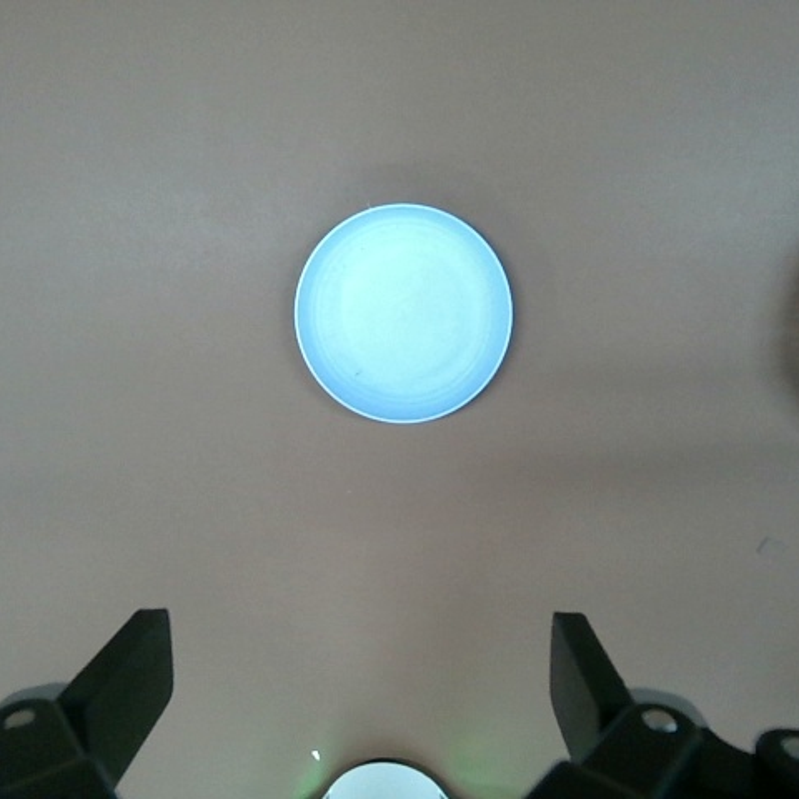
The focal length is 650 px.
### More than 50cm wide: is that true of the light blue plate near (x=405, y=315)?
no

### Compute the depth of the light blue plate near (x=405, y=315) in camera coordinates. A rough figure will do.
60cm

